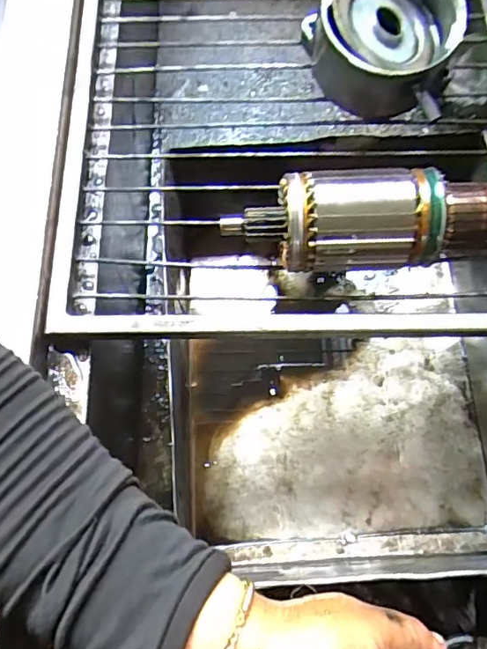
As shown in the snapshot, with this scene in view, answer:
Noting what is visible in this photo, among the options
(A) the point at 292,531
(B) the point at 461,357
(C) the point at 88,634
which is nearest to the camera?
(C) the point at 88,634

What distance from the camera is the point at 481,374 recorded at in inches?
19.69

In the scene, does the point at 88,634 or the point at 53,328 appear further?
the point at 53,328

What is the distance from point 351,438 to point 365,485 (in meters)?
0.042

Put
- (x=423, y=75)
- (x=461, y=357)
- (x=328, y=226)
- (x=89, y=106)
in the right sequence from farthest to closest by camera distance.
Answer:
1. (x=461, y=357)
2. (x=89, y=106)
3. (x=423, y=75)
4. (x=328, y=226)

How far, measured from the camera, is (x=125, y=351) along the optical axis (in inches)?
20.16

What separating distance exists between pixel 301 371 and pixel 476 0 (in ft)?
1.067

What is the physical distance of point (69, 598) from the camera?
0.692ft

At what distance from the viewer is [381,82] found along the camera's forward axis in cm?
33.6

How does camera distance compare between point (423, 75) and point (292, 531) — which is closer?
point (423, 75)

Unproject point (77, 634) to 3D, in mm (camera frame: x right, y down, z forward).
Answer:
(-68, 127, 213)

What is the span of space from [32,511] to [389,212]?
0.764ft

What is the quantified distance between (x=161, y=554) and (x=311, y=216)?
18.8cm

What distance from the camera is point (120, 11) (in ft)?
1.380

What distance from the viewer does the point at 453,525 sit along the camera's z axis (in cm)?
45.2

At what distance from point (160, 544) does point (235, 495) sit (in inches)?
9.71

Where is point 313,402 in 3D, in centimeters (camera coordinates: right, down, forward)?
(6.5, 7.3, 49.0)

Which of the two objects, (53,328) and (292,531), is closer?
(53,328)

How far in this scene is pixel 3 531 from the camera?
0.705 feet

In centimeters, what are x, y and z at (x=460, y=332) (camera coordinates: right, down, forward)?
(13.1, 0.5, 32.4)

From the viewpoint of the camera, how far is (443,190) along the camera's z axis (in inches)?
11.98

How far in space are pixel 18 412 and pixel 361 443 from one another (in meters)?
0.329

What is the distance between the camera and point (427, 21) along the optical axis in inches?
14.24
